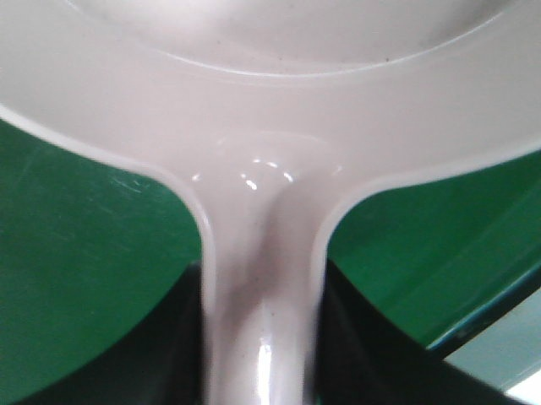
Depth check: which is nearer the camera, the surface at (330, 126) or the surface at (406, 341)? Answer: surface at (406, 341)
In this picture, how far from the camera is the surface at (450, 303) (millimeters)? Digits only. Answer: 211
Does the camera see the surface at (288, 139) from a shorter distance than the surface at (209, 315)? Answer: no
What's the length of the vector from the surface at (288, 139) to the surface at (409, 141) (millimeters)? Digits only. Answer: 33
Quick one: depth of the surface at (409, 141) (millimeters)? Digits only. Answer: 115
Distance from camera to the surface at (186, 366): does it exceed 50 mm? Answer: yes
